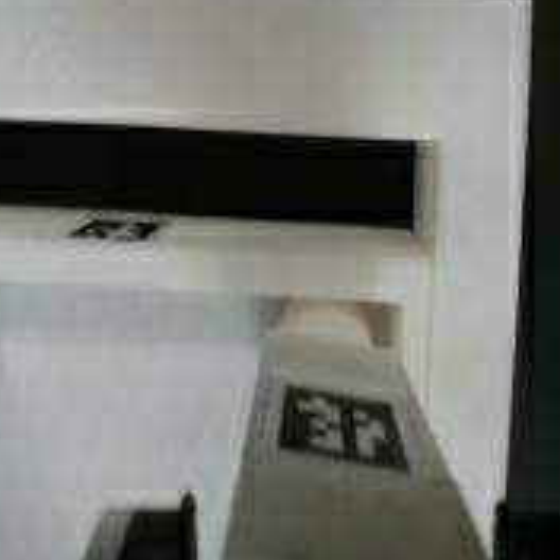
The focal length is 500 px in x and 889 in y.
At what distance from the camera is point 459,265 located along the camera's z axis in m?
0.120

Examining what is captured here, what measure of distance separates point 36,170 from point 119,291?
0.030m

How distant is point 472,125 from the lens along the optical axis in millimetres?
117

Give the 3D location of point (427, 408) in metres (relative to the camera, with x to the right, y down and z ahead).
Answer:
(0.037, 0.018, 0.124)

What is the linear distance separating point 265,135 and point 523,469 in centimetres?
9.9

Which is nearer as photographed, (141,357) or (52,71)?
(52,71)

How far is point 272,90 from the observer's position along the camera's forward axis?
11.9 cm

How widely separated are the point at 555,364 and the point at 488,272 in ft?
0.155

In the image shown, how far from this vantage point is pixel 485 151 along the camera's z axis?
0.117m

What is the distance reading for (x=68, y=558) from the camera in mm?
165

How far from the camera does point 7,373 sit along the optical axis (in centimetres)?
15.9

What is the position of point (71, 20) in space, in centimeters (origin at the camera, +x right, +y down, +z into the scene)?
(-4.8, -3.3, 11.9)

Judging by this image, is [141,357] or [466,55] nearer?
[466,55]

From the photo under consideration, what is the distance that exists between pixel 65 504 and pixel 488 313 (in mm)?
130

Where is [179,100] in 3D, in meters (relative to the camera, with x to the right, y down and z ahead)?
(-0.023, -0.024, 0.120)

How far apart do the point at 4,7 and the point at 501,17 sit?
0.374 ft

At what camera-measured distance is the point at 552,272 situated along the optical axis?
14.6 cm

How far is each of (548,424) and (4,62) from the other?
0.159 meters

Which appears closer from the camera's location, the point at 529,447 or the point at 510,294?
the point at 510,294

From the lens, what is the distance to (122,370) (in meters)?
0.156

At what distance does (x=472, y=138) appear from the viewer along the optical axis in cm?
11.7
